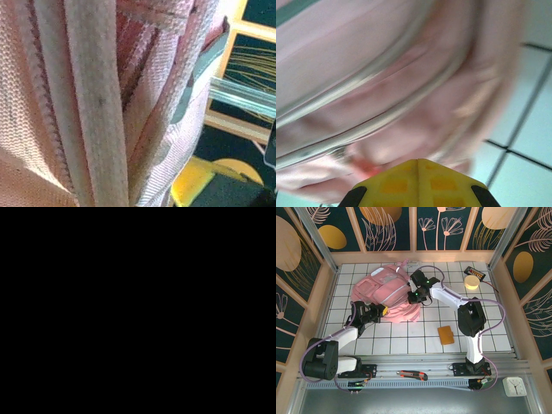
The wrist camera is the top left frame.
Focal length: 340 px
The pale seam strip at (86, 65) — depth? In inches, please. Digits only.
2.5
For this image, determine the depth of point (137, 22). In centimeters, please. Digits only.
7.4
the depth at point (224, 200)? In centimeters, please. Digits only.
24.3
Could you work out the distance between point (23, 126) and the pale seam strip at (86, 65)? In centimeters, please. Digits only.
3.1
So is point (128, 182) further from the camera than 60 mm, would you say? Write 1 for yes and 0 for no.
1
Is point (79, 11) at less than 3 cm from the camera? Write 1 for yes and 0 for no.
0
